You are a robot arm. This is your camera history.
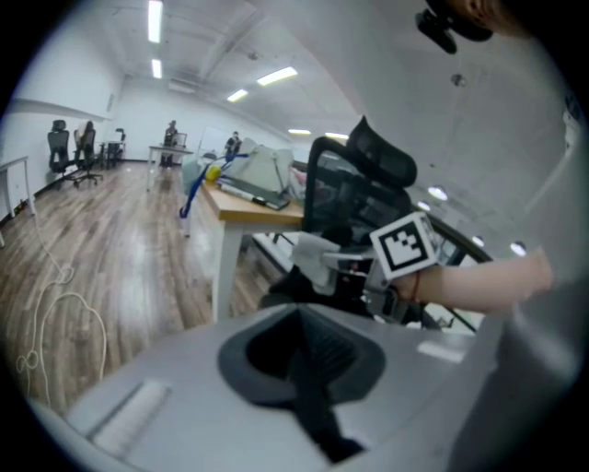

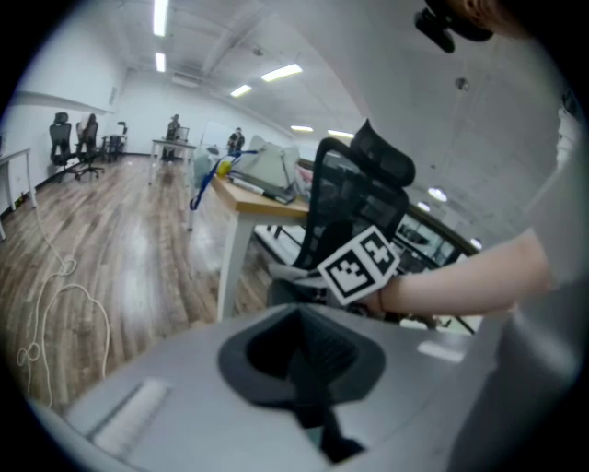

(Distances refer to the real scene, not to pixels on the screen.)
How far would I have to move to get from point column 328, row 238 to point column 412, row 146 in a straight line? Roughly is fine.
166 inches
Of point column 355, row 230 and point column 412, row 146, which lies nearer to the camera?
point column 355, row 230
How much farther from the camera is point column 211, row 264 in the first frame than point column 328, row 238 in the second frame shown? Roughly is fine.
23 inches
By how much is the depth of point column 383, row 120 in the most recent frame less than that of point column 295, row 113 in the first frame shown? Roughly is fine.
76 inches
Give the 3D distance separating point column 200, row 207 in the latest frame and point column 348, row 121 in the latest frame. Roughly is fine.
180 inches
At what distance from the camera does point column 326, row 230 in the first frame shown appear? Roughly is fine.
17 inches
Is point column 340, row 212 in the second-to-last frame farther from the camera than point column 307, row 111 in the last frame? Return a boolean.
false
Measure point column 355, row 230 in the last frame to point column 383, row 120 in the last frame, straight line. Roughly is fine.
104 inches
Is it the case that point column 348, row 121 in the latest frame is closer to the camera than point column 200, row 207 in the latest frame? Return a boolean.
false
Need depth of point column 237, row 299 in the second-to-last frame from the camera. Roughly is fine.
35 inches
